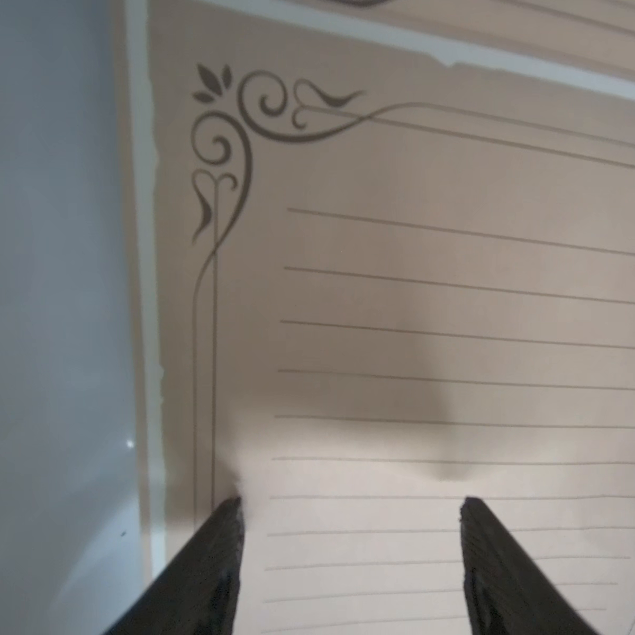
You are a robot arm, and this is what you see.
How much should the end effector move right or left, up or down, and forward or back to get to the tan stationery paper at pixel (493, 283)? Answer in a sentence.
I'd say 3.6 cm right, 5.4 cm up and 2.1 cm forward.

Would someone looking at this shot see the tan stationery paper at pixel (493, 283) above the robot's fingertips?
Yes.

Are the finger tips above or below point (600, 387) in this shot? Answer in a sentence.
The finger tips appear below point (600, 387) in the shot.

